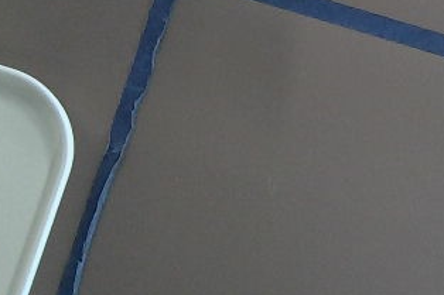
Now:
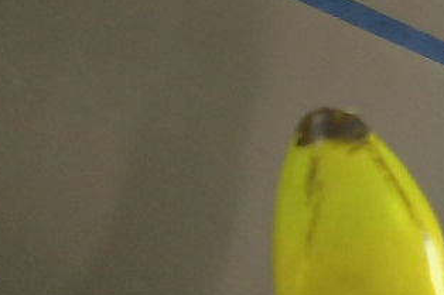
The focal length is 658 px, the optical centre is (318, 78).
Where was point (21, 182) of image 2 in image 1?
[293, 284]
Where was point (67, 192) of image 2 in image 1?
[334, 289]
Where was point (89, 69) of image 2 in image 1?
[339, 171]
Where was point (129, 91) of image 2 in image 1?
[377, 187]
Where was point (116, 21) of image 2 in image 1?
[357, 124]
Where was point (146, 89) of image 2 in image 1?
[392, 184]
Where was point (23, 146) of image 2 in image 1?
[290, 249]
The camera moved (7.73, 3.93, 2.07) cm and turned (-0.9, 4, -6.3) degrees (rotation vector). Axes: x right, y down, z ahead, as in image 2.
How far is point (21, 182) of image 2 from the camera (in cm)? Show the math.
Same point in image 1: (293, 284)
Lens distortion: small
With the camera's turn undone = (293, 284) rotated by (0.9, -4, 6.3) degrees = (225, 267)
Parallax in x = 225 − 21 = 204 px
Pixels from centre = 225 − 318 = -93 px
Depth = (focal length × move right − pixels from centre × move ahead) / parallax = (658 × 7.73 − (-93) × 2.07) / 204 = (5086.34 − (-192.51)) / 204 = 5278.85 / 204 = 25.9 cm
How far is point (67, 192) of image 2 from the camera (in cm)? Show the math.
Same point in image 1: (334, 289)
Lens distortion: small
With the camera's turn undone = (334, 289) rotated by (0.9, -4, 6.3) degrees = (266, 276)
Parallax in x = 266 − 67 = 199 px
Pixels from centre = 266 − 318 = -52 px
Depth = (focal length × move right − pixels from centre × move ahead) / parallax = (658 × 7.73 − (-52) × 2.07) / 199 = (5086.34 − (-107.64)) / 199 = 5193.98 / 199 = 26.1 cm
